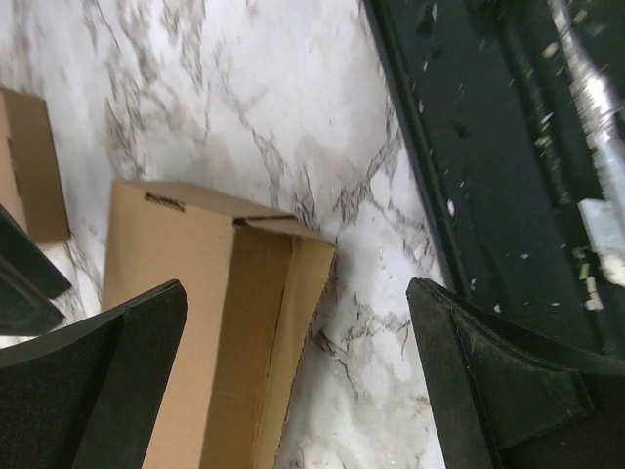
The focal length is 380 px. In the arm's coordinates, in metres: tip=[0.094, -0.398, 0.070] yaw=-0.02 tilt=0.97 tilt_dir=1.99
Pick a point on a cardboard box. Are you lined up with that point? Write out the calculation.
Cardboard box: pixel (252, 271)
Spot straight below the gripper: (357, 272)
Gap right in the image ≈ -0.039 m
Gap up in the image ≈ 0.001 m
Image right, in the arm's axes = (cos(yaw), sin(yaw)) = (cos(-0.02), sin(-0.02)) = (1.000, -0.020)
Image up, in the arm's axes = (-sin(yaw), cos(yaw)) = (0.020, 1.000)
Move = gap right · image right + gap up · image up = -0.039 · (1.000, -0.020) + 0.001 · (0.020, 1.000) = (-0.039, 0.002) m
Target = tip + move = (0.094, -0.398) + (-0.039, 0.002) = (0.055, -0.396) m
Length of the move = √((-0.039)² + 0.002²) = 0.039 m
Lined up (within 0.02 m)? 0.039 ≥ 0.02, so no
